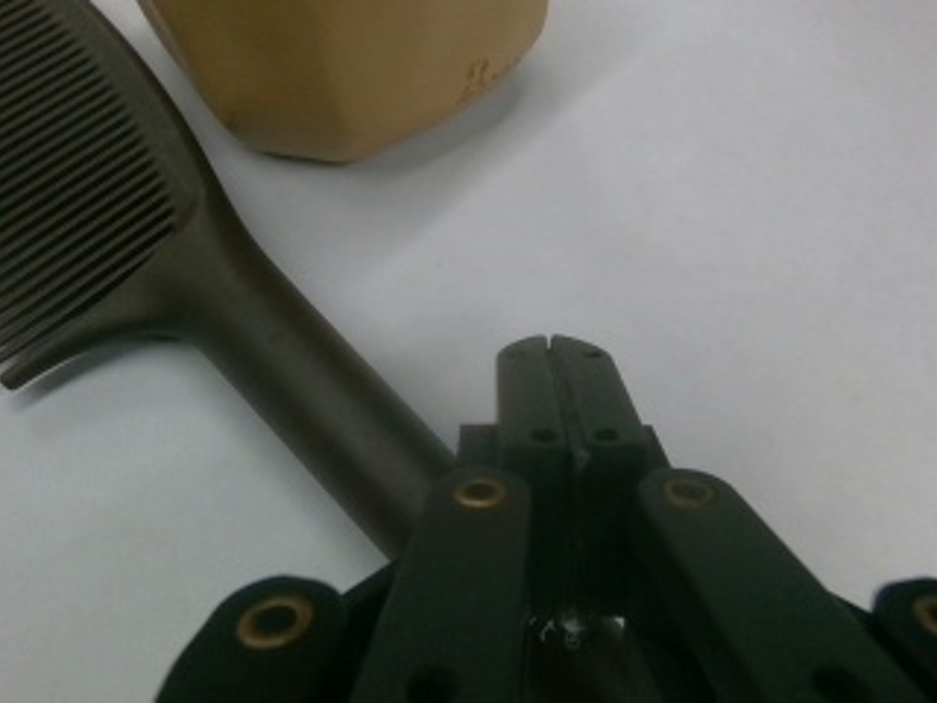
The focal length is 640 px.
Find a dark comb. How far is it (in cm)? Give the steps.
Position in the image: (45, 186)
Endpoints: (3, 377), (224, 203)
Size in pixels = √((224 − 3)² + (377 − 203)²) = 281 px
Physical size ≈ 4.5 cm
Depth = focal length × physical size ÷ size in pixels = 640 × 4.5 ÷ 281 = 10.2 cm
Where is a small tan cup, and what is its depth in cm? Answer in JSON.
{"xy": [329, 77], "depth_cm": 10.7}
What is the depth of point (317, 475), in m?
0.10
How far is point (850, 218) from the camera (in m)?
0.16
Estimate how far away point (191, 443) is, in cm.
10.8
